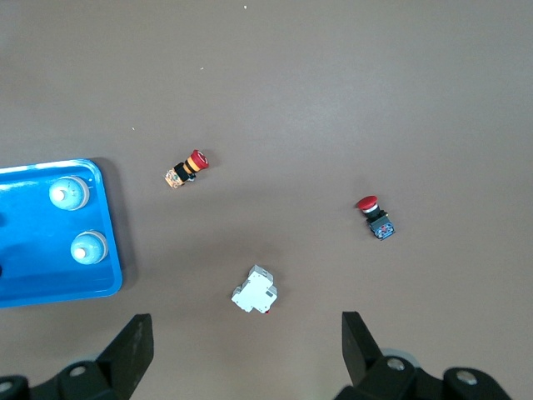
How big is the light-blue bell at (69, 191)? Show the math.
Actual span ≈ 6.0 cm
Edges: (69, 177), (69, 210)
Span in the image = 210 − 177 = 33 px
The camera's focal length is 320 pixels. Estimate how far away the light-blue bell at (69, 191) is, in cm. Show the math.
Distance = focal length × actual span / span in the image = 320 × 6.0 / 33 = 58.2 cm
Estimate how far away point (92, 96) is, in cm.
58.2
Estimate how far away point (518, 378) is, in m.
0.657
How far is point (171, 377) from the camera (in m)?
0.673
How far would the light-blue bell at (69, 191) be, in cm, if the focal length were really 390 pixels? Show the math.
Distance = focal length × actual span / span in the image = 390 × 6.0 / 33 = 70.9 cm
